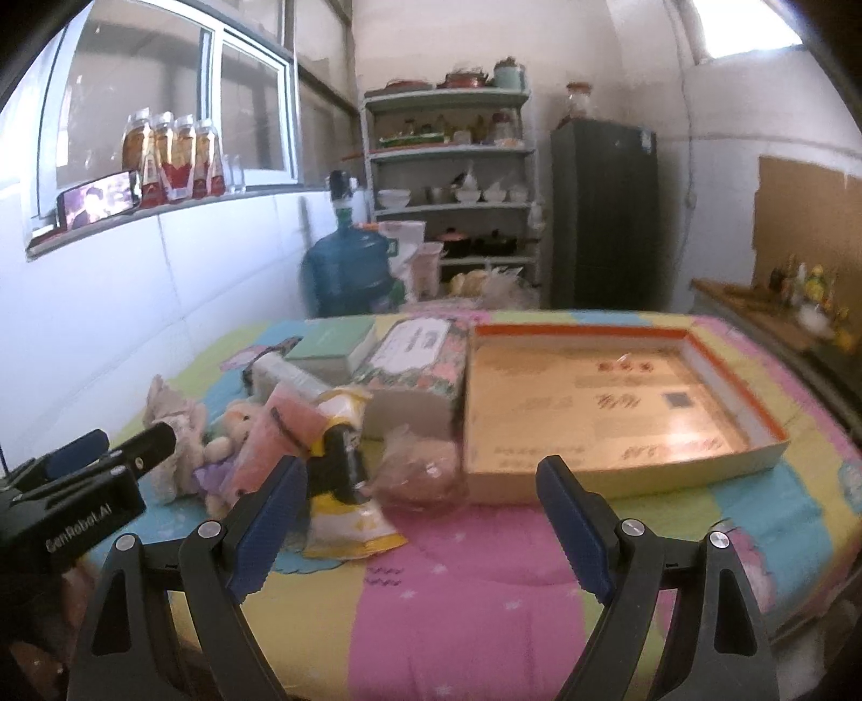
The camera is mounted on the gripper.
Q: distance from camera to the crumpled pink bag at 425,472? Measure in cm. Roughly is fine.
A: ~19 centimeters
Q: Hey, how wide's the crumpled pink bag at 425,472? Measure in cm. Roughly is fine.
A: ~6 centimeters
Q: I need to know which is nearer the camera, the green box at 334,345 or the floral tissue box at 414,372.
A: The floral tissue box
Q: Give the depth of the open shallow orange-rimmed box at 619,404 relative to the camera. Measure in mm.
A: ~274 millimeters
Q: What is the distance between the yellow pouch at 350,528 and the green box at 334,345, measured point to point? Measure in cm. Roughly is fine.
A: ~16 centimeters
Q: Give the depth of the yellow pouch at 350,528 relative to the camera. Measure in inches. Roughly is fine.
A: ~7 inches
